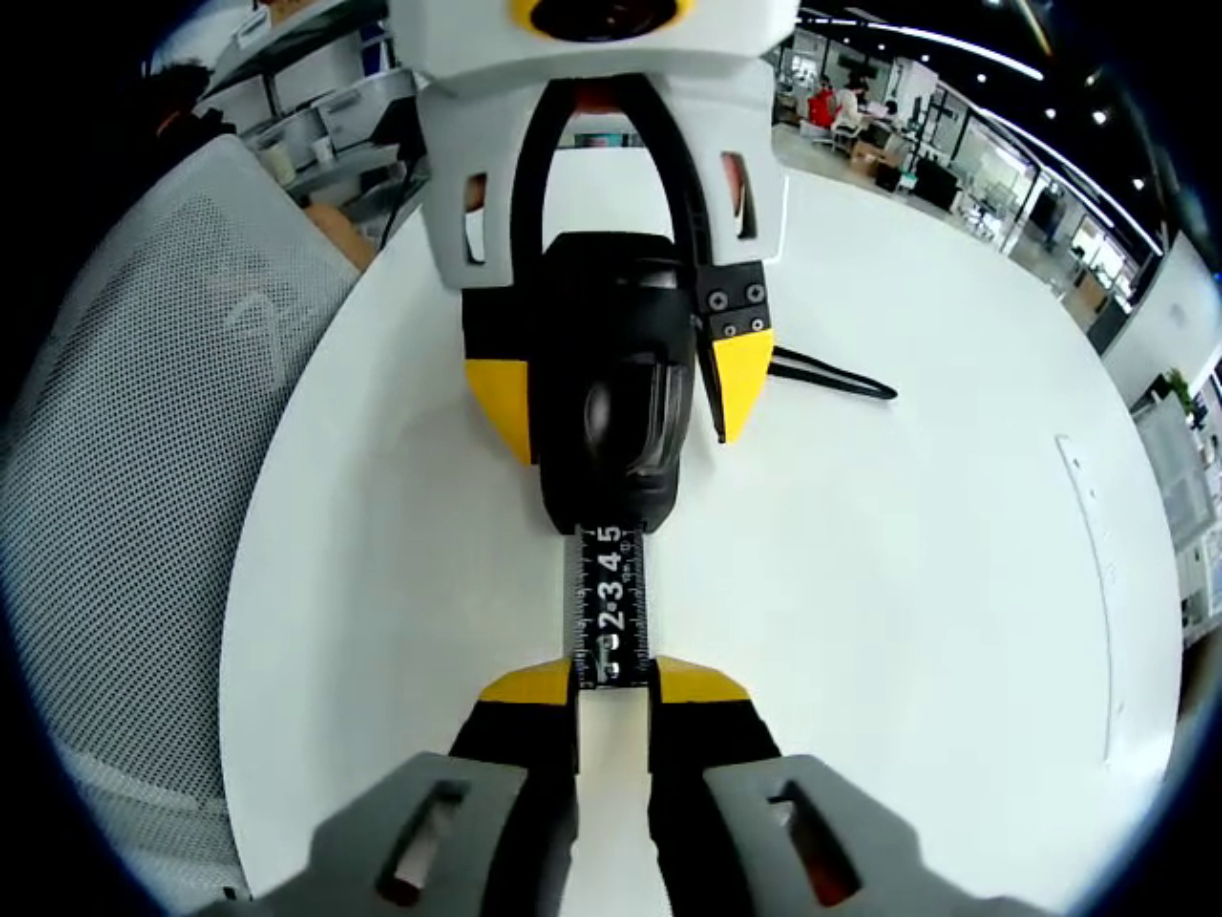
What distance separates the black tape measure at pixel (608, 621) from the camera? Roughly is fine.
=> About 0.12 m.
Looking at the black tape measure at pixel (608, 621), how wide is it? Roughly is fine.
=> About 0.02 m.
